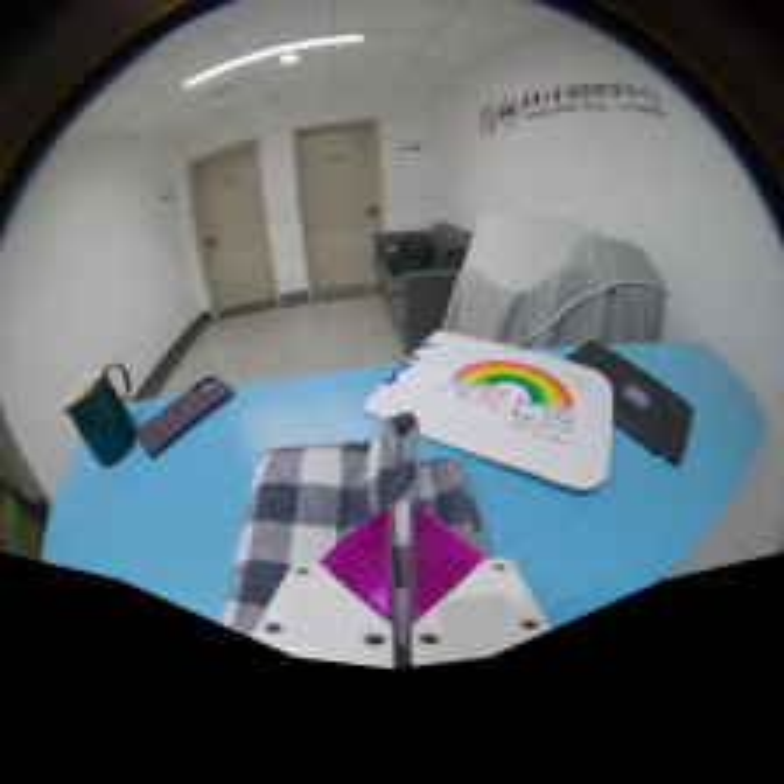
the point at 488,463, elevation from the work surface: 0.0 centimeters
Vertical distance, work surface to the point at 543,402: 1.5 centimeters
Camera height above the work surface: 24.2 centimeters
